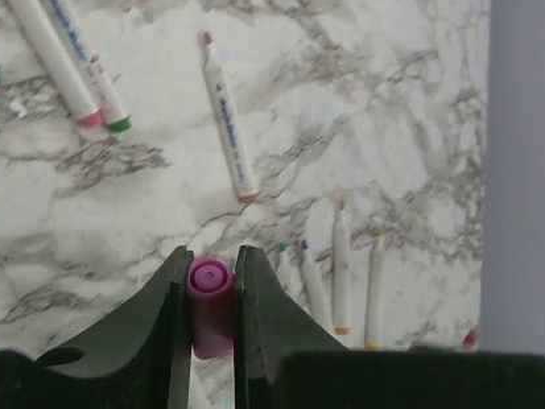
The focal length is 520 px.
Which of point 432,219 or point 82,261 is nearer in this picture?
point 82,261

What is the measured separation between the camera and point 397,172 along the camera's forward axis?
0.523 meters

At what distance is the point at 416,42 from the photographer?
546 millimetres

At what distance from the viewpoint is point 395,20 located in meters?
0.507

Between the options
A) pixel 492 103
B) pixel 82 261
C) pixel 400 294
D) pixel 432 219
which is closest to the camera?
pixel 82 261

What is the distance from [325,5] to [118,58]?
207 mm

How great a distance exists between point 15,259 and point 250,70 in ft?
0.639

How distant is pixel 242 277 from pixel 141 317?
3.0 cm

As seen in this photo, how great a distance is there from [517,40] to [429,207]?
1.054 ft

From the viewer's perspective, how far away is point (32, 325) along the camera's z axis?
241 millimetres

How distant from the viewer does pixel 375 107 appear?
1.589 ft

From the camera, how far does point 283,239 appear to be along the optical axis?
1.268ft

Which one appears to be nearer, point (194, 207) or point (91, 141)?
point (91, 141)

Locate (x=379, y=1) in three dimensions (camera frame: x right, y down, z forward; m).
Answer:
(0.099, -0.189, 0.483)

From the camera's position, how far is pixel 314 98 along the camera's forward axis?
16.09 inches

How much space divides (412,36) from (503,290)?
1.320ft

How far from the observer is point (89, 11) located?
255mm

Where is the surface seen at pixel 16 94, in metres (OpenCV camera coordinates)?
(-0.118, -0.051, 0.229)

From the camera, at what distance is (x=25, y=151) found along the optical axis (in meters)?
0.234

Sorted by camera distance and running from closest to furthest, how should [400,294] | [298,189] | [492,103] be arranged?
[298,189], [400,294], [492,103]

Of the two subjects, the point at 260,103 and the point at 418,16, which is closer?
the point at 260,103

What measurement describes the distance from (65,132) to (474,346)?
64.9cm

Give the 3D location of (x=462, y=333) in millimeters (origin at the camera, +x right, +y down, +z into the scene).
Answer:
(245, 166, 684)
